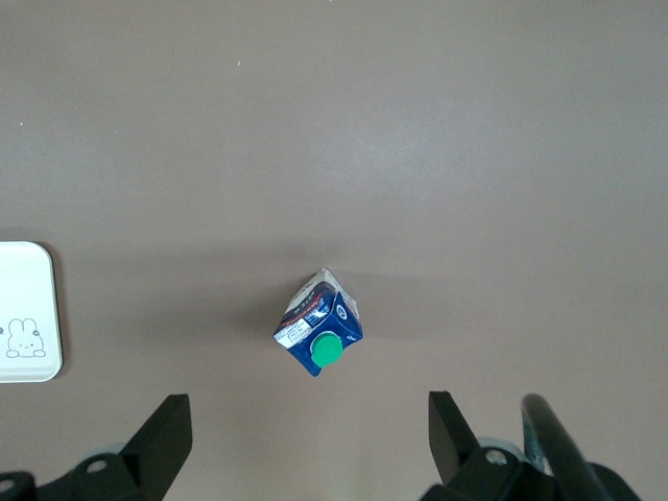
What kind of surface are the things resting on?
They are on a plain, smooth, greyish-beige surface.
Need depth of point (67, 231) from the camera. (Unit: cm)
60.4
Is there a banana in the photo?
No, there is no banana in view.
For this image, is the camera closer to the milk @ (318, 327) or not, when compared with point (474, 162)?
Yes
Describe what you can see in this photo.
A small blue and white carton with a green cap sits near the middle of a plain surface. At the left edge is part of a white object with rounded corners and a simple bunny drawing on it. Dark gripper parts reach in from the bottom corners.
